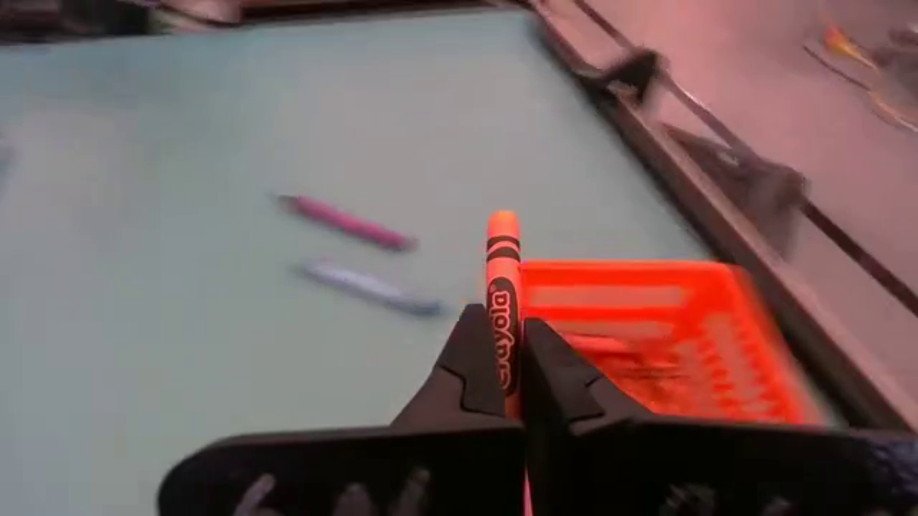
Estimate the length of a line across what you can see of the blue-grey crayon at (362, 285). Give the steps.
Actual size ≈ 8.6 cm
Edges: (301, 265), (441, 312)
Apparent size = √((441 - 301)² + (312 - 265)²) = 148 px
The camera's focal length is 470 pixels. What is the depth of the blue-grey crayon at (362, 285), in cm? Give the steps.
Distance from the camera = focal length · actual size / apparent size = 470 · 8.6 / 148 = 27.3 cm
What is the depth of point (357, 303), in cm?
25.4
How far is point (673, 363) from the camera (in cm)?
23.0
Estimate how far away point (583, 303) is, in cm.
22.0
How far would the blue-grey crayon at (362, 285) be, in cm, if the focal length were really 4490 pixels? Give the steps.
Distance from the camera = focal length · actual size / apparent size = 4490 · 8.6 / 148 = 260.9 cm
